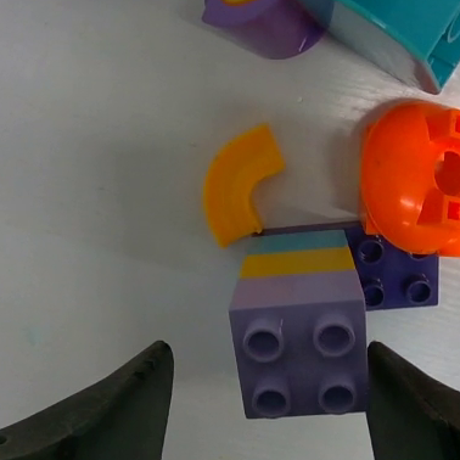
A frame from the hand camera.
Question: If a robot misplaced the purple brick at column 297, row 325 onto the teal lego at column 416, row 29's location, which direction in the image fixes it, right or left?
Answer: Left

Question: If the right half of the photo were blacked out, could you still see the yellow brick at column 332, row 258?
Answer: No

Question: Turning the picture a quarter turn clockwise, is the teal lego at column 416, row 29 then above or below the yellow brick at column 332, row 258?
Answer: Below

